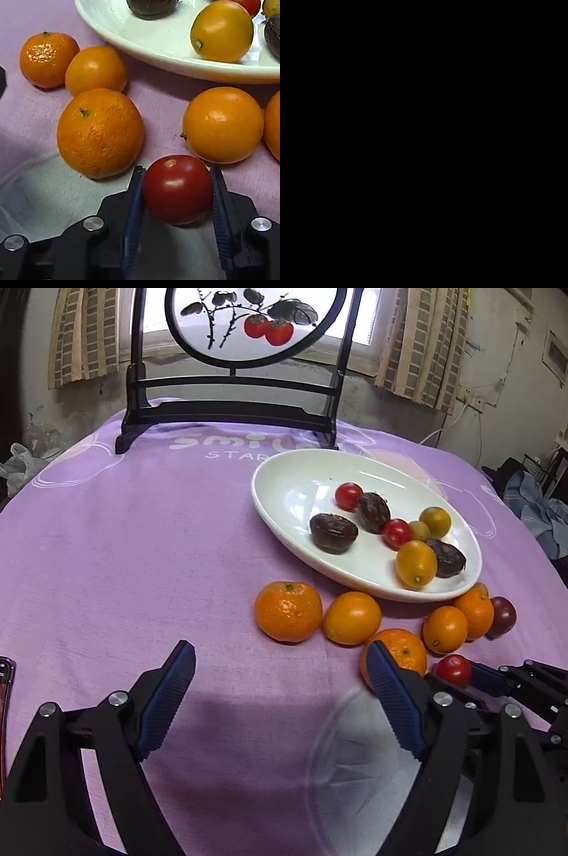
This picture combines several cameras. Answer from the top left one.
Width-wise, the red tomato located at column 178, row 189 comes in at 28 millimetres.
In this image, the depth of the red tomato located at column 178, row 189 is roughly 100 millimetres.
